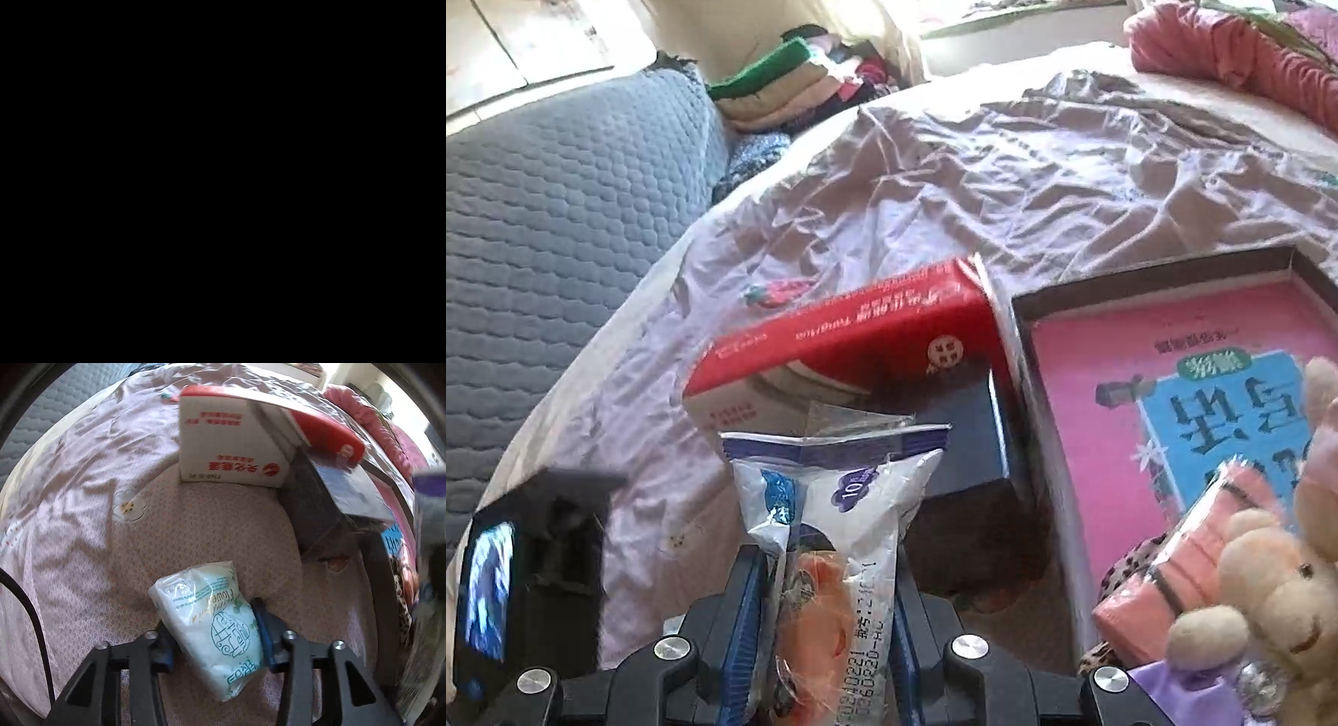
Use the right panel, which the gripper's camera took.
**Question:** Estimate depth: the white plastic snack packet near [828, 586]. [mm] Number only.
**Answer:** 87

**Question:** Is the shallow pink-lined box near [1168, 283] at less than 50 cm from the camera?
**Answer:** Yes

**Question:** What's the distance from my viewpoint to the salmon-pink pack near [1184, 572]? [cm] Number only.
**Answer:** 11

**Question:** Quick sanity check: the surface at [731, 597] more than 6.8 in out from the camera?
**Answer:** No

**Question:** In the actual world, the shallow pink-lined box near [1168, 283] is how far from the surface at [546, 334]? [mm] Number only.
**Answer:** 830

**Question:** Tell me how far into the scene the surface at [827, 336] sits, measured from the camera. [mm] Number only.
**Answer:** 232

